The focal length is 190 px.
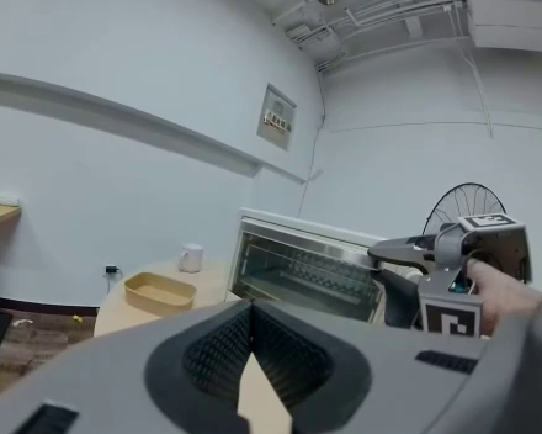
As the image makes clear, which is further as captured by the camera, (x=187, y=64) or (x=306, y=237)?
(x=187, y=64)

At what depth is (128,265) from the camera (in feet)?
3.46

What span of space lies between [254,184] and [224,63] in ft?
3.50

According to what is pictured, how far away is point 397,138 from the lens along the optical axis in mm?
1547

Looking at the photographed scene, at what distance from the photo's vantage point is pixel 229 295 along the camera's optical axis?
1.450 ft

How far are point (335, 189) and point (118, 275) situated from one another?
2056mm

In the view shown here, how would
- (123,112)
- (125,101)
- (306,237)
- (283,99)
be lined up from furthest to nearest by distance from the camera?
(283,99), (123,112), (125,101), (306,237)

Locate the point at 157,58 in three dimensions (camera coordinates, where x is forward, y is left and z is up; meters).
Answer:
(0.828, 0.704, 1.029)

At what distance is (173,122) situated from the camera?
3.332 ft

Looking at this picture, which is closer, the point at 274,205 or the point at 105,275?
the point at 105,275

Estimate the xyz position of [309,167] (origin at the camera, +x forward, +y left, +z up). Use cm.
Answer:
(209.8, -45.4, 57.4)

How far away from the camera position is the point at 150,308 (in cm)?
33.0

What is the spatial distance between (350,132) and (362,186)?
639 mm

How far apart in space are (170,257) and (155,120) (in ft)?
3.26

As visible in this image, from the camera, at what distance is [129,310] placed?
1.018 ft

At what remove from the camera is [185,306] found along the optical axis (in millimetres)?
352

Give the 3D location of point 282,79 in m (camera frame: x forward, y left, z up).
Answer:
(1.624, -0.149, 1.388)

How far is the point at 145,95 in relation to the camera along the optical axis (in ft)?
2.79

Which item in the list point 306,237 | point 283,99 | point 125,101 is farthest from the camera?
point 283,99

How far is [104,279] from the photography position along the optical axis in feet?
3.07

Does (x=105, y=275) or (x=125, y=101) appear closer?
(x=125, y=101)

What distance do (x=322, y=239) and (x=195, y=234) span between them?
4.141ft

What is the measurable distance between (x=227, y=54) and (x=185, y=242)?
1.55m
